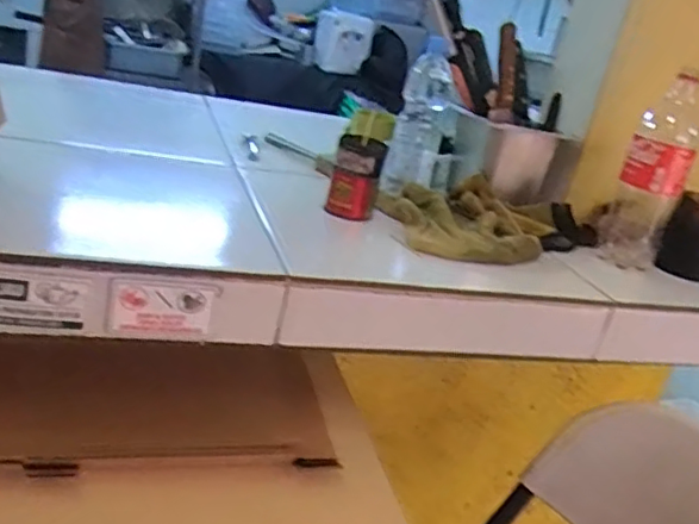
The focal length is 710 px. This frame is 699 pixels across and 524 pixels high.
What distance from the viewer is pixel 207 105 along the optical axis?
1461mm

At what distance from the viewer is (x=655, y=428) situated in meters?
0.829

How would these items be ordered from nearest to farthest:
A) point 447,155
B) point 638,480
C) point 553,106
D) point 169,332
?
point 169,332, point 638,480, point 553,106, point 447,155

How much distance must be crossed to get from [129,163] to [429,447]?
0.720 meters

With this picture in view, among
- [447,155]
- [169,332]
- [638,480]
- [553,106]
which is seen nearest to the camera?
[169,332]

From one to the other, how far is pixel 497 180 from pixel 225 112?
2.292ft

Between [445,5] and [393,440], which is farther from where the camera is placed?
[393,440]

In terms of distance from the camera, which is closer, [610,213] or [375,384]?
[610,213]

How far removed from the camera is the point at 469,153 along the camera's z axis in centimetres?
110.5

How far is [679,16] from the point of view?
3.220ft

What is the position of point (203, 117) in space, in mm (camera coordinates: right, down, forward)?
(-305, -301, 1468)

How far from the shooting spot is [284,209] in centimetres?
108.3

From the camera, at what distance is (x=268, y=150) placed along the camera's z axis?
1.171 metres

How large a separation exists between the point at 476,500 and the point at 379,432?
0.774 feet

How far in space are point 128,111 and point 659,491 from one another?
1.190m

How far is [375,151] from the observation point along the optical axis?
2.926 ft

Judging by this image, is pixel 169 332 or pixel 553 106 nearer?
pixel 169 332

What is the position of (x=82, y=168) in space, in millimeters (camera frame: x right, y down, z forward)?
(-461, -162, 1220)

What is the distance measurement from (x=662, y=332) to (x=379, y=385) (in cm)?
44.3

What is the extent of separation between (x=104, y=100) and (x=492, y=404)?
958 mm

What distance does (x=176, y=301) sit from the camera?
0.676 metres

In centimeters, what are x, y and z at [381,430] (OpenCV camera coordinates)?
(5.4, 28.3, 118.4)

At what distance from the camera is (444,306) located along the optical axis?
762 millimetres
